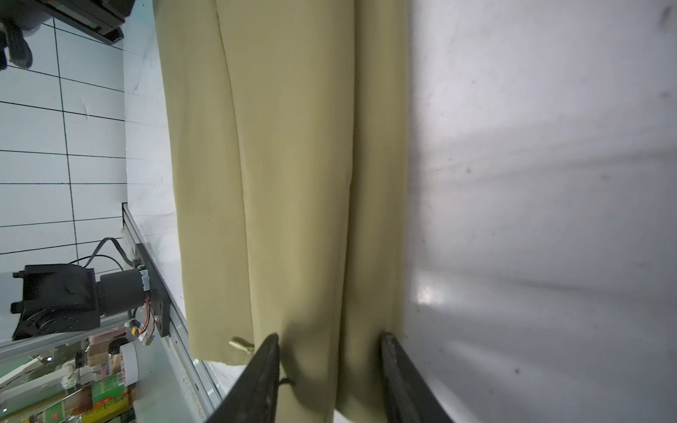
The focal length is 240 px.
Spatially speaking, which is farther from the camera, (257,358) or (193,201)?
(193,201)

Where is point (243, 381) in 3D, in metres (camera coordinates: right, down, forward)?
(-0.025, 0.047, 0.070)

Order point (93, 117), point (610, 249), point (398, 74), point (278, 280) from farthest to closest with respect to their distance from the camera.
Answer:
1. point (93, 117)
2. point (278, 280)
3. point (398, 74)
4. point (610, 249)

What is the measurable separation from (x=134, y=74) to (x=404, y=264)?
582 mm

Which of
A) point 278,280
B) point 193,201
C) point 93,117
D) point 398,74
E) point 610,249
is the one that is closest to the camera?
point 610,249

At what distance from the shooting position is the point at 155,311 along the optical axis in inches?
15.09

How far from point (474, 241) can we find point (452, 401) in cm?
5.8

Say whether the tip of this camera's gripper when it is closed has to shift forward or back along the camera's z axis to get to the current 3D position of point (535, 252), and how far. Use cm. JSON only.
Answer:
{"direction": "back", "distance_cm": 2.5}

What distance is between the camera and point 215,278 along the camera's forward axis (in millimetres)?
166

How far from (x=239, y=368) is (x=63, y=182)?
0.63 meters

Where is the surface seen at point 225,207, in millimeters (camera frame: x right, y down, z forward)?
(-67, -3, 153)

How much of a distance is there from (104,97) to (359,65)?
702 millimetres

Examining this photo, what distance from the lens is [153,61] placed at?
0.34 m

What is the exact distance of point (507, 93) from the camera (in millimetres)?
71

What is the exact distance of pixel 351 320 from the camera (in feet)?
0.31

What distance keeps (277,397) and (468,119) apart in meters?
0.12

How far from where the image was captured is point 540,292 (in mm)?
70

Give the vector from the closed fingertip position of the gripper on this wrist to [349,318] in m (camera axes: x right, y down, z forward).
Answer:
(0.007, -0.010, 0.000)

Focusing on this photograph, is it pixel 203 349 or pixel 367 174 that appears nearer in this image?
pixel 367 174

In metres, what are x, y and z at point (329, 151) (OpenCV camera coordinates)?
(0.000, -0.020, 0.087)

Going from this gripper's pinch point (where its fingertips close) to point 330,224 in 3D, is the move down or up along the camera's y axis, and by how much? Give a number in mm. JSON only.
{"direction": "up", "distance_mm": 46}

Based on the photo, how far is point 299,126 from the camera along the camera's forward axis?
0.304 feet

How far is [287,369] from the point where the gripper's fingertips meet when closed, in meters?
0.02

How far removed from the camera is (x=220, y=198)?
0.15 m

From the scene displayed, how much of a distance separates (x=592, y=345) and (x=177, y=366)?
44.6 centimetres

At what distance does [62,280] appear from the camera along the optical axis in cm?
32.4
